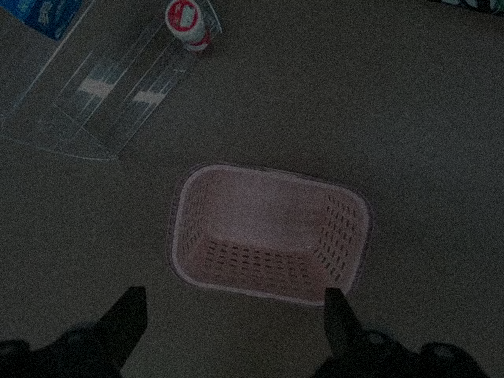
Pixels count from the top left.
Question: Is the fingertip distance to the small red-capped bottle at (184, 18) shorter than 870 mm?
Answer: Yes

